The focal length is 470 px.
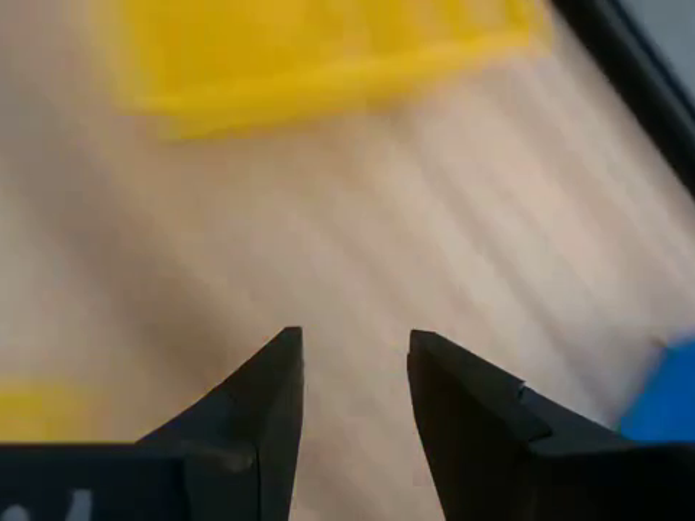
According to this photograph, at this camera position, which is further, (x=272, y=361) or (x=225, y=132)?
(x=225, y=132)

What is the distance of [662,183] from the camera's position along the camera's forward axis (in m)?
0.268

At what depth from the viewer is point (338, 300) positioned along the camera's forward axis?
192 millimetres

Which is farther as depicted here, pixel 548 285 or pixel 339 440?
pixel 548 285

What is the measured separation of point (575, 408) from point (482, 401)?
178mm

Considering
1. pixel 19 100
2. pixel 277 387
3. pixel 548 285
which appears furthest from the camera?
pixel 548 285

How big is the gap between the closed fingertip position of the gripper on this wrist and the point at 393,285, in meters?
0.094

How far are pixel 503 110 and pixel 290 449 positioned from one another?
208 millimetres

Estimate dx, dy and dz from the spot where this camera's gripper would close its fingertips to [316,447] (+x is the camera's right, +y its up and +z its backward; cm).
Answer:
(-1.5, -5.2, -6.9)

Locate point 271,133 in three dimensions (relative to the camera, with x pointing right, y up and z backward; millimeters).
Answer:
(-32, 53, -195)

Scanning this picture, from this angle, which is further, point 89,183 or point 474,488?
point 89,183

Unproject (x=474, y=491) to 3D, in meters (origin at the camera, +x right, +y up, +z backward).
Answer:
(0.020, -0.036, -0.075)

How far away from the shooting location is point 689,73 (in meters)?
0.276

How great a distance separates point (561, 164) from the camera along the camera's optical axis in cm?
24.5

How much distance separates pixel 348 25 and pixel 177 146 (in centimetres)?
9.8

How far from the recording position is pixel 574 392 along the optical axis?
224mm

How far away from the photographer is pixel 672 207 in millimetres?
267

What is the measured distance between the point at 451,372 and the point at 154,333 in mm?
121

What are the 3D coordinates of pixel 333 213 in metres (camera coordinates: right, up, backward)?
(-0.006, 0.020, -0.198)

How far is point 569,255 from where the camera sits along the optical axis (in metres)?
0.237

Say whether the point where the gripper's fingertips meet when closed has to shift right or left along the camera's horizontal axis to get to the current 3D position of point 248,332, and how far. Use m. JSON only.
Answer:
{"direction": "left", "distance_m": 0.041}

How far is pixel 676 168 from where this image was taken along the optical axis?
0.897 ft

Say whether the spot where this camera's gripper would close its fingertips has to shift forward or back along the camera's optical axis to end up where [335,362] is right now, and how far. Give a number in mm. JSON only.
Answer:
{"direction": "forward", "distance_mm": 77}

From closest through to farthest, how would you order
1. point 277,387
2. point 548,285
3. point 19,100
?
point 277,387 < point 19,100 < point 548,285

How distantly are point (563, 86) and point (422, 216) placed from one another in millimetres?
117

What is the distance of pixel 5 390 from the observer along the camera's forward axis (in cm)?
14.6

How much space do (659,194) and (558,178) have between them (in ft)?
0.223
